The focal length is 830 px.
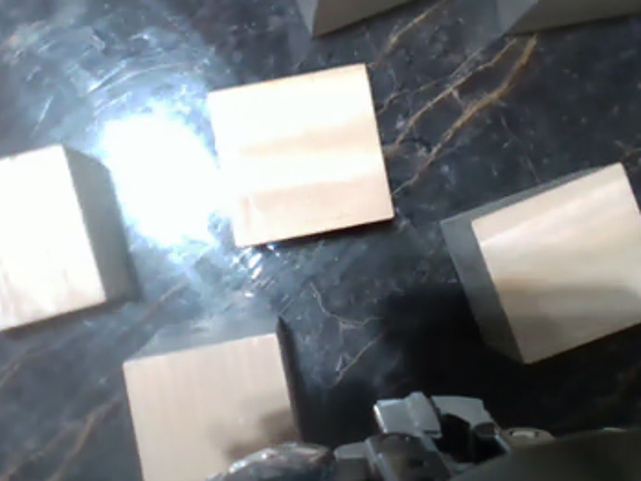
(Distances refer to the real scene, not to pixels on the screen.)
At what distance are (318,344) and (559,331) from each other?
0.104m

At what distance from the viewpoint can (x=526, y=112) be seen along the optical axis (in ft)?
1.218

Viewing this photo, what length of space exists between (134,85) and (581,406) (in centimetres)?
24.1

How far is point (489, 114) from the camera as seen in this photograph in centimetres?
37.0

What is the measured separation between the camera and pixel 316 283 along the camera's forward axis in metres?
0.365

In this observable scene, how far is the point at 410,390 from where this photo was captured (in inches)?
14.48

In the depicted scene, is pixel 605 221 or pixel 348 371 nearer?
pixel 605 221

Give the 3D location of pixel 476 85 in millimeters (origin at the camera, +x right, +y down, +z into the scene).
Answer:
(69, -68, 369)

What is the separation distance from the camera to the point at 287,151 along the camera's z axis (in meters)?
0.305

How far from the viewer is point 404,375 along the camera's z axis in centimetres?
36.8

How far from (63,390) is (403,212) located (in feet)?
0.548

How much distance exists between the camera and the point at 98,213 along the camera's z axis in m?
0.324

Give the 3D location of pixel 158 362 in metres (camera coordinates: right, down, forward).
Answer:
(-0.059, 0.045, 0.302)

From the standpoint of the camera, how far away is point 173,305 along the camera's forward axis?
0.360 m

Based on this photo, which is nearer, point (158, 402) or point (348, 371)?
point (158, 402)

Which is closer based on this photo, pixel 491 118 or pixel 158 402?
pixel 158 402

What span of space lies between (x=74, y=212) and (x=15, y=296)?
0.122 ft

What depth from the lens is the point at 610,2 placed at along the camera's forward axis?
34.2cm

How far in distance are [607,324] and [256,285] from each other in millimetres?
143

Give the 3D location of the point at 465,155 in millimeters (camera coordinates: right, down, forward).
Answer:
(64, -38, 369)

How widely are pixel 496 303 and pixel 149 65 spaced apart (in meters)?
0.178
